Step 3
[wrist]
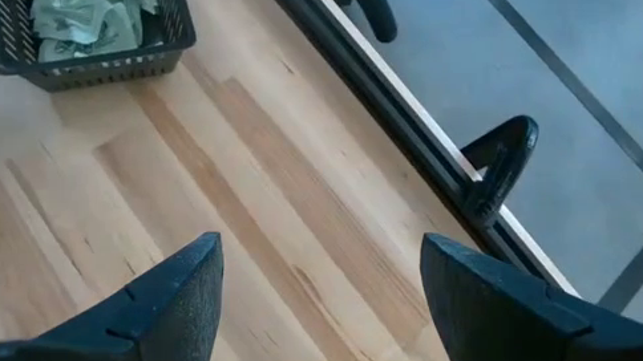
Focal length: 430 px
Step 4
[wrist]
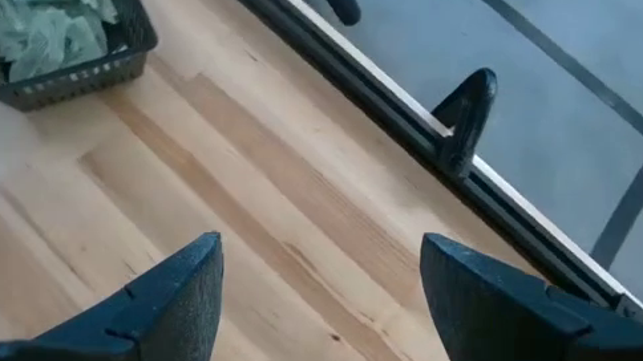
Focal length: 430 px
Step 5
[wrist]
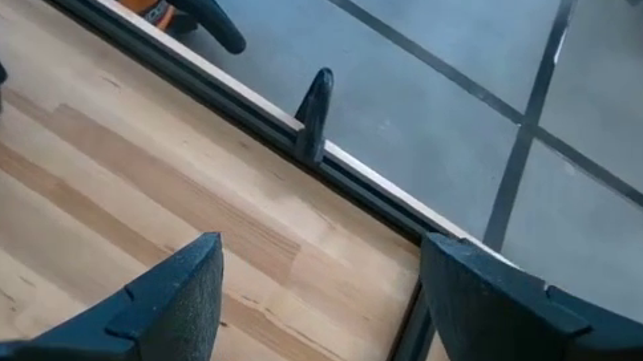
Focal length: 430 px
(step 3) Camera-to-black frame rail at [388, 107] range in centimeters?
I'd estimate 32.8 centimeters.
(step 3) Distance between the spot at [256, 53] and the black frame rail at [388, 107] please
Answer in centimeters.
roughly 10.9 centimeters
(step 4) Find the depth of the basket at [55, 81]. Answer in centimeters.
24.9 centimeters, roughly.
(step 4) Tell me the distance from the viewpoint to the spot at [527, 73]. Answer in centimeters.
The spot at [527, 73] sits about 165.4 centimeters away.
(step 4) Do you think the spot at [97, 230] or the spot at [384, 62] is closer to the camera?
The spot at [97, 230] is the nearer one.
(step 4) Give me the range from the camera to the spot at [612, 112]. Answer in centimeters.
It's 169.8 centimeters away.
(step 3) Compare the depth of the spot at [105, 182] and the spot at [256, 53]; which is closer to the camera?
Should be the spot at [105, 182].
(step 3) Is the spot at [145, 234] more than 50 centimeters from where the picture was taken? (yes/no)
no
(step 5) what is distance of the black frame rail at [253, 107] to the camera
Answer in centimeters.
I'd estimate 37.4 centimeters.
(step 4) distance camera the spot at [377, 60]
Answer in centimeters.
Its depth is about 148.8 centimeters.
